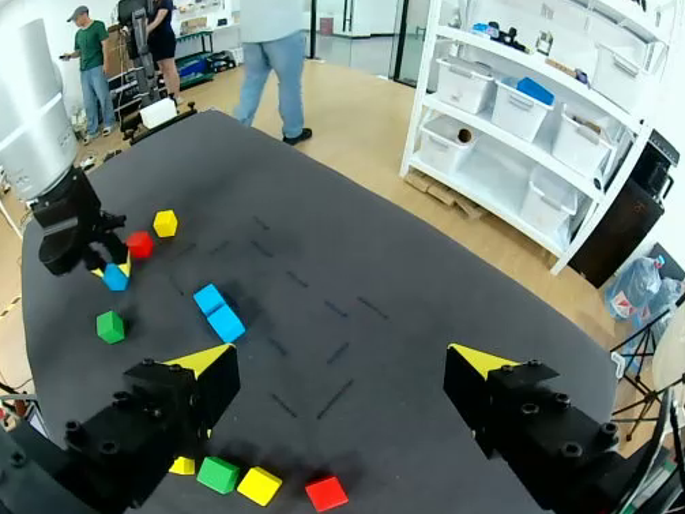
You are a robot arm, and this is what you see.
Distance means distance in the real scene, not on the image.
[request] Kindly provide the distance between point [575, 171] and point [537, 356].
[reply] ~115.2 centimeters
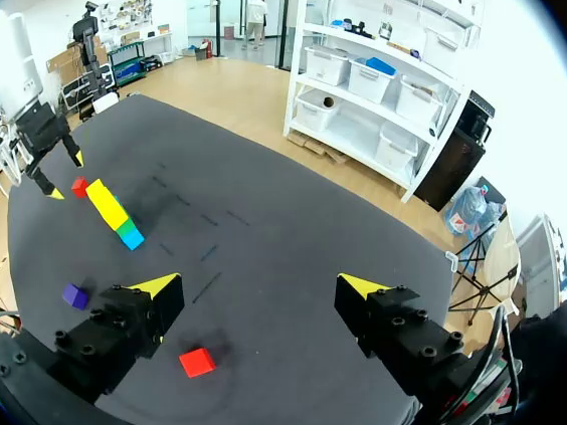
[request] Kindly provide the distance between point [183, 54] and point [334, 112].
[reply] ~364.6 centimeters
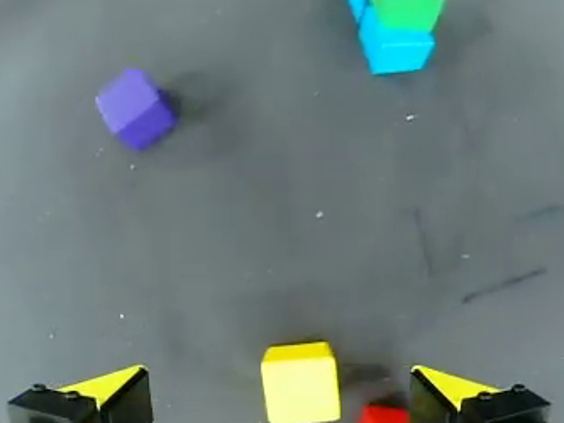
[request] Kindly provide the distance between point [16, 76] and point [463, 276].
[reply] ~34.8 centimeters
